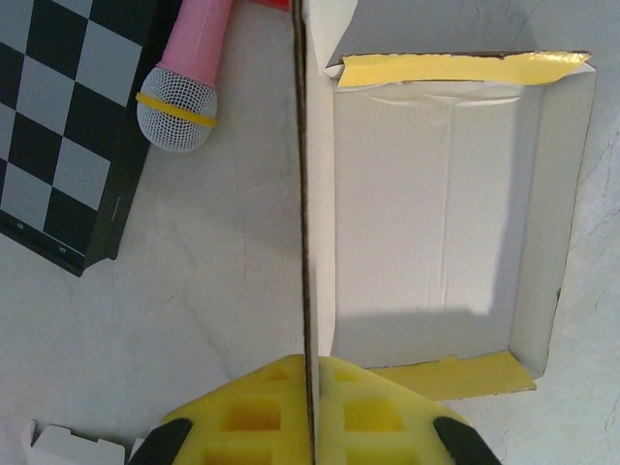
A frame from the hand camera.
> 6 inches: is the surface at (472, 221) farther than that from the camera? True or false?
true
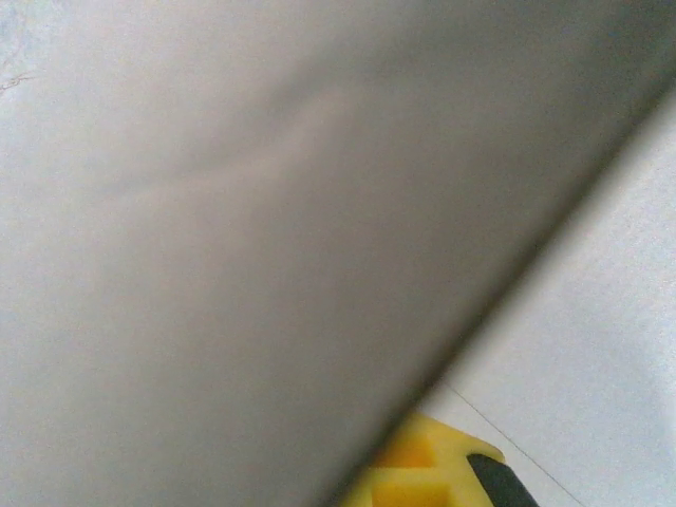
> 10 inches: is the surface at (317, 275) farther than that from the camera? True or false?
false
